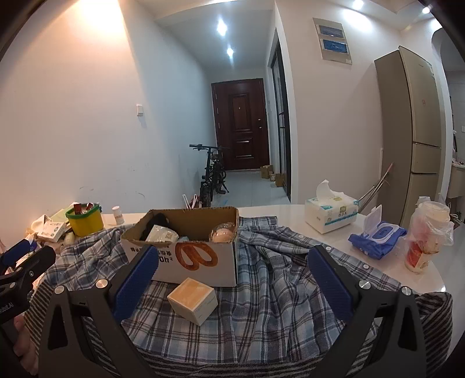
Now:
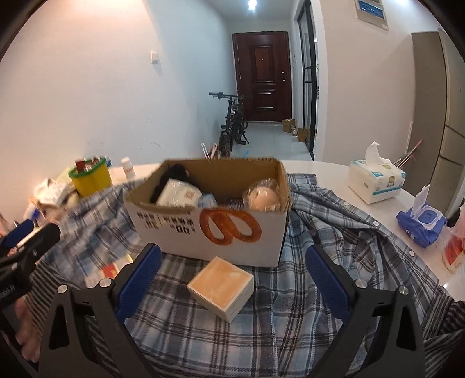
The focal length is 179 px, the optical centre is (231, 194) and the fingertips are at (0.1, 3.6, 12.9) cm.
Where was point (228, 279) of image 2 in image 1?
[195, 291]
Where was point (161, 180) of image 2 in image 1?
[147, 225]
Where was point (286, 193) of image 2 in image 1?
[236, 230]
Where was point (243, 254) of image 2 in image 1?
[207, 276]
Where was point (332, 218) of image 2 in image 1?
[282, 248]
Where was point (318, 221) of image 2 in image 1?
[270, 251]
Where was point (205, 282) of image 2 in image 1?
[180, 293]
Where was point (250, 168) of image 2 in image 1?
[214, 215]
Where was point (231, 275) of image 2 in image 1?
[197, 288]
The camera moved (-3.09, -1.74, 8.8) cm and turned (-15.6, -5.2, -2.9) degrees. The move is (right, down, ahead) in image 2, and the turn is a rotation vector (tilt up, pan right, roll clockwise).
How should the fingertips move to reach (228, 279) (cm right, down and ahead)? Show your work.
Match in image 1: (195, 291)
Lens distortion: too large to triangulate
Estimated depth ≈ 16.7 cm
Right of the camera ≈ -0.3 cm
Down from the camera ≈ 8.7 cm
From the fingertips = (right, down, depth) - fingertips = (-0.3, 8.7, 16.7) - (0.1, 3.6, 12.9) = (-0.4, 5.1, 3.8) cm
Between the fingers? no
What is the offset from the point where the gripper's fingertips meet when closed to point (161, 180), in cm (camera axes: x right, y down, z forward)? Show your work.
Match in image 1: (147, 225)
Lens distortion: small
With the camera's turn undone = (147, 225) rotated by (15.6, 5.2, 2.9) degrees = (166, 172)
Parallax in y = 172 - 180 = -8 px, too small to triangulate
Estimated depth ≈ 29.2 cm
Right of the camera ≈ -12.1 cm
Down from the camera ≈ -2.4 cm
From the fingertips = (right, down, depth) - fingertips = (-12.1, -2.4, 29.2) - (0.1, 3.6, 12.9) = (-12.2, -6.0, 16.3) cm
Between the fingers? no
